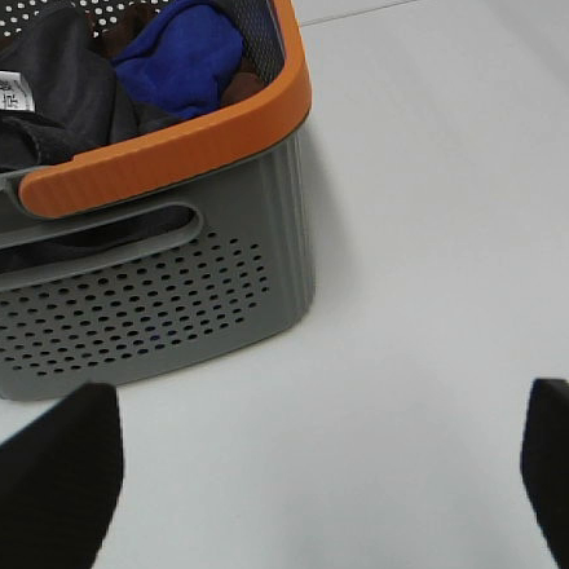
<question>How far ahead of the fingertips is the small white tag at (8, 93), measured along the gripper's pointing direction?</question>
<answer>about 338 mm</answer>
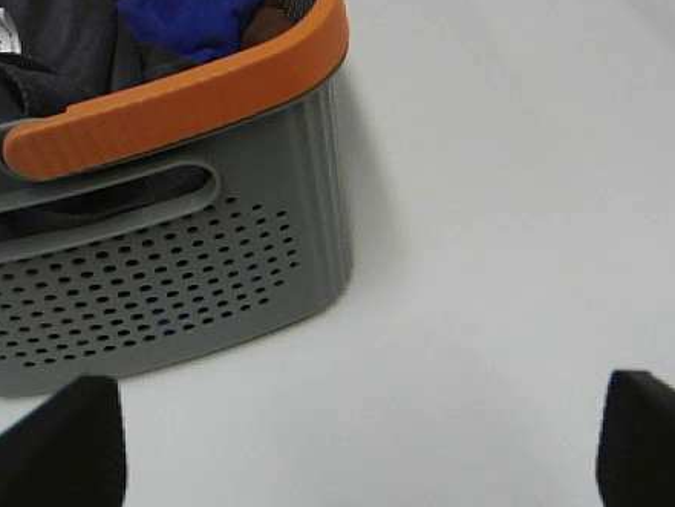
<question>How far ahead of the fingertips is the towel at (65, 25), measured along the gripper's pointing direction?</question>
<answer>about 406 mm</answer>
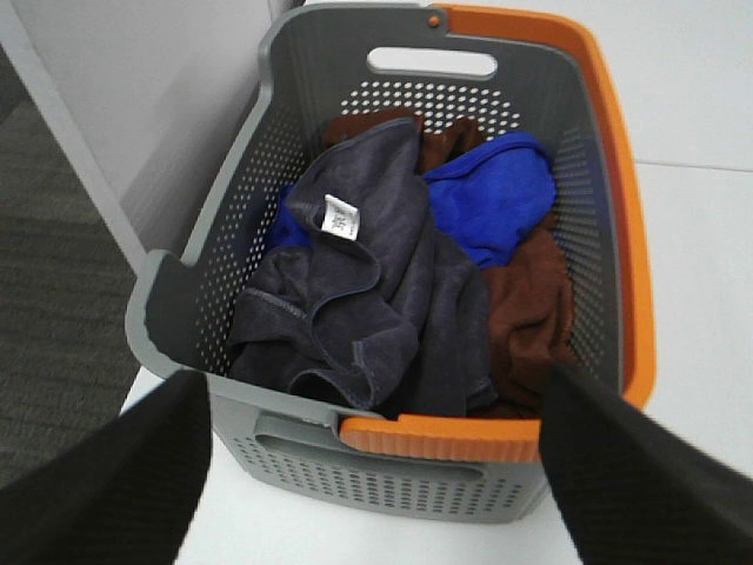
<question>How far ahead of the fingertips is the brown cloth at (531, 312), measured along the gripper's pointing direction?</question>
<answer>about 266 mm</answer>
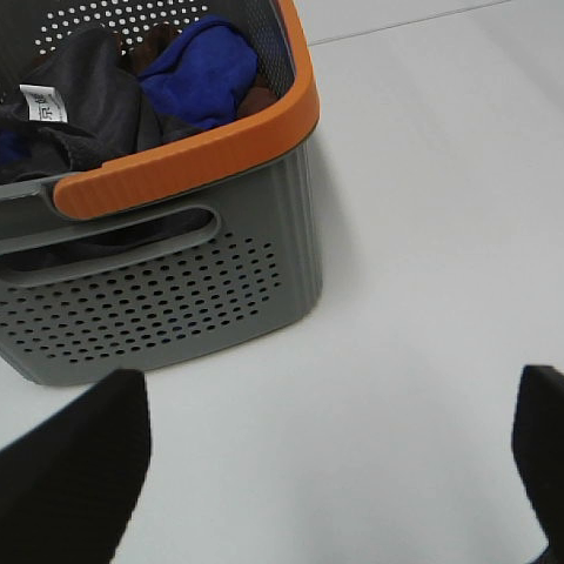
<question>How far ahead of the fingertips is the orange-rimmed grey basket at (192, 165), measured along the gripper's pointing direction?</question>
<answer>about 181 mm</answer>
